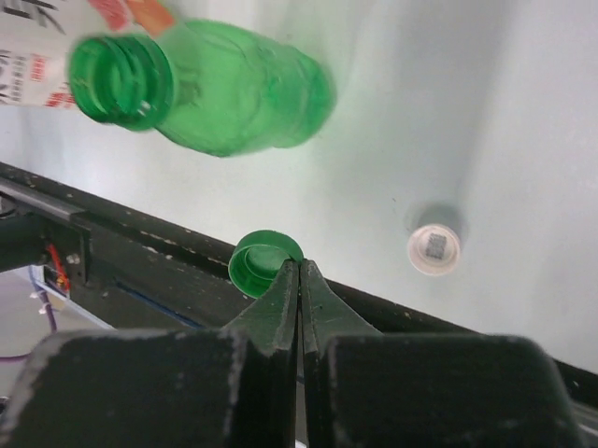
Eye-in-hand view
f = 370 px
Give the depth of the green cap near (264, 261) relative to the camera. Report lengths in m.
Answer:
0.152 m
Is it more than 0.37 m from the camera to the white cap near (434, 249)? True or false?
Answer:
false
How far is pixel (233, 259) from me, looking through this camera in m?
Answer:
0.147 m
